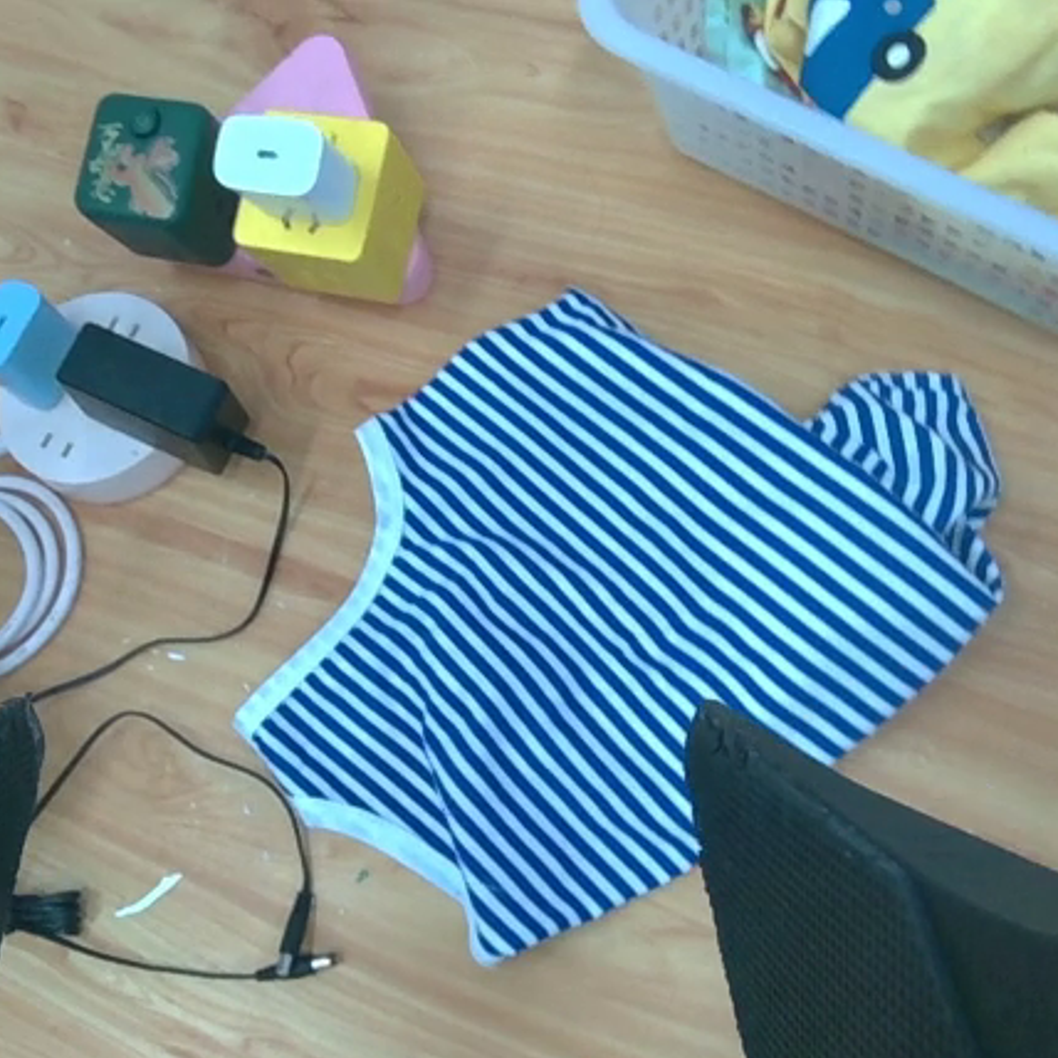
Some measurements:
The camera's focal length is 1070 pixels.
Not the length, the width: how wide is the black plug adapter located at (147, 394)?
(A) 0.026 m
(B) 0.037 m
(B)
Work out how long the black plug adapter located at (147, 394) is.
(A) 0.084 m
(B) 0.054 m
(A)
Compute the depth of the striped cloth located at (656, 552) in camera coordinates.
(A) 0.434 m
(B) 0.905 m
(A)
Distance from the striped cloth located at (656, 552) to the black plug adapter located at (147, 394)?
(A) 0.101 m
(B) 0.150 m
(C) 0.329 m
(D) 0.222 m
(D)
